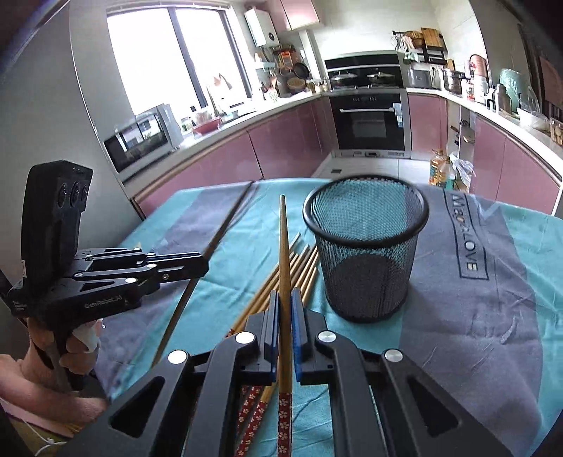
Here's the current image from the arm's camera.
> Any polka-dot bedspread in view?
No.
